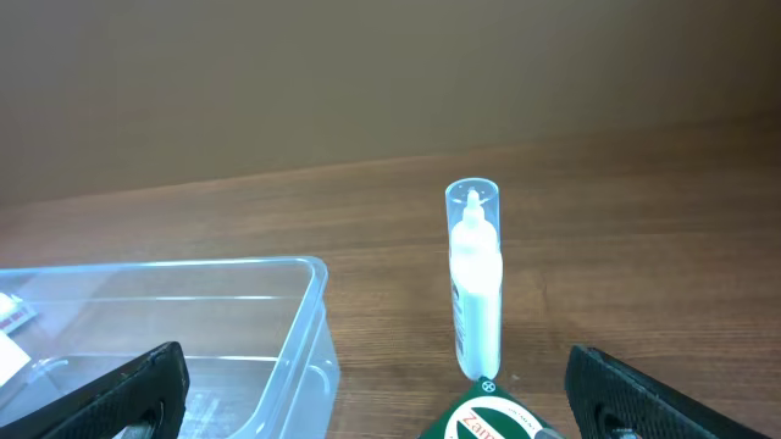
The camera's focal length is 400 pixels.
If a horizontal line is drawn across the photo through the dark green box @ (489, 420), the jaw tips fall above it.
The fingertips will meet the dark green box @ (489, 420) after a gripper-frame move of 5.7 cm to the right, 12.4 cm down and 8.2 cm forward.
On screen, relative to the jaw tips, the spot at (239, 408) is lower.
